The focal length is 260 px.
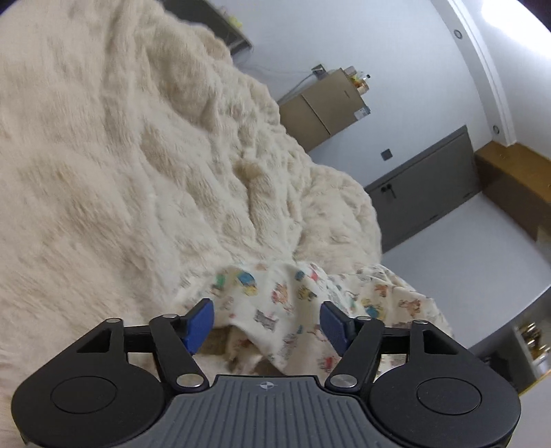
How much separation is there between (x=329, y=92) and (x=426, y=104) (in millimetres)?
1072

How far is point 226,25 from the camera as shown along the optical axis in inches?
49.32

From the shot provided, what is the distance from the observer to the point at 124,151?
0.777ft

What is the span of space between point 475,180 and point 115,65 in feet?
10.017

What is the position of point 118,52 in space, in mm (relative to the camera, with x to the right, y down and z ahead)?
(-217, -285, 253)

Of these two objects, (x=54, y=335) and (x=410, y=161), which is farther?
(x=410, y=161)

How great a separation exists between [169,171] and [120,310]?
18.9 centimetres

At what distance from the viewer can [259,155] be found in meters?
0.544

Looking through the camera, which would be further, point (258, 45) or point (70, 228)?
point (258, 45)

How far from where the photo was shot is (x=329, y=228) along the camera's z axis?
56.8 cm

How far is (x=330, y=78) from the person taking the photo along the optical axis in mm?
1367

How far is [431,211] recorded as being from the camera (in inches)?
90.76

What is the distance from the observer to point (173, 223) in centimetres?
24.4

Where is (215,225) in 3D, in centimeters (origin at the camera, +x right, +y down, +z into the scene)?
(-6.4, -2.6, 31.9)

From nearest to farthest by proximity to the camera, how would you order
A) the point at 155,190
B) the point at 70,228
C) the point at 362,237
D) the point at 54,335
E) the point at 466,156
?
the point at 54,335 < the point at 70,228 < the point at 155,190 < the point at 362,237 < the point at 466,156

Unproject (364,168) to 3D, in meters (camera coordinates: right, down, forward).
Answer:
(0.871, -0.701, 2.127)

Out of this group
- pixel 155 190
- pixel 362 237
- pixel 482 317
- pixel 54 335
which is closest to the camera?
pixel 54 335

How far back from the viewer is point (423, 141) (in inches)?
75.66

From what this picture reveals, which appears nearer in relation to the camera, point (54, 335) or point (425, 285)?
point (54, 335)

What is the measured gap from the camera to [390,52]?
4.858 ft

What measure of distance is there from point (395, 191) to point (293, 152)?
5.486 ft

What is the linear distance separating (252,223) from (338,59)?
1.935 m

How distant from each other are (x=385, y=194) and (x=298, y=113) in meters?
1.210
